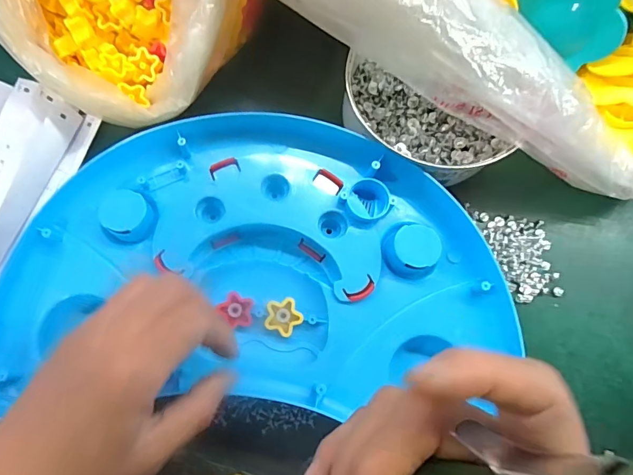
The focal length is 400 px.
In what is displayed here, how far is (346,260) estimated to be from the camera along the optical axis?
11.44 inches

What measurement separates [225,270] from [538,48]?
25.7cm

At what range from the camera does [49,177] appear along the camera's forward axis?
0.959 ft

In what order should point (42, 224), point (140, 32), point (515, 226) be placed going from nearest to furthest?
point (42, 224) < point (140, 32) < point (515, 226)

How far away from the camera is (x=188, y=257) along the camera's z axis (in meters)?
0.273

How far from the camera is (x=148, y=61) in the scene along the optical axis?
0.302 meters

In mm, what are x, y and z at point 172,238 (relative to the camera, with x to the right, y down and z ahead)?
(-103, 1, 276)

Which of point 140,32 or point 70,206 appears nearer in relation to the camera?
point 70,206

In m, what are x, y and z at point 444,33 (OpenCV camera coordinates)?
(0.077, -0.125, 0.256)

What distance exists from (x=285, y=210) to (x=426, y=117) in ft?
0.481

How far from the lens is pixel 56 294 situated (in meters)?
0.256

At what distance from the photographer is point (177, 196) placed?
28.6 centimetres

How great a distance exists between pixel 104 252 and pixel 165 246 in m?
0.044

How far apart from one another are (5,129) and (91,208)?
3.52 inches

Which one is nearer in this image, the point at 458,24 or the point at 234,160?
the point at 458,24

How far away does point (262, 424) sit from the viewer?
0.286 meters

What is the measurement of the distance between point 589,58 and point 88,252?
407 mm

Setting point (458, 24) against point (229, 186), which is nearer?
point (458, 24)

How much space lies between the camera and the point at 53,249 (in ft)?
0.858

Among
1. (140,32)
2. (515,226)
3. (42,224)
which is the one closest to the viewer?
(42,224)

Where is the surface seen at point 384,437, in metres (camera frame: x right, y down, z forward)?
(0.023, 0.070, 0.145)

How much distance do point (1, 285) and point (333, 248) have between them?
0.220 m

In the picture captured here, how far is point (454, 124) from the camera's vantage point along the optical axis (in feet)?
1.118
